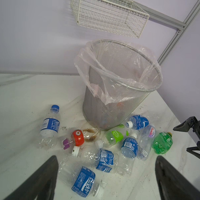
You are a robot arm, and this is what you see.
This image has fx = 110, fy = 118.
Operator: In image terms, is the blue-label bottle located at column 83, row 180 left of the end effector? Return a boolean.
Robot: true
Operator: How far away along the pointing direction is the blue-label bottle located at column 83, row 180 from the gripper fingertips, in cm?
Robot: 12.9 cm from the fingertips.
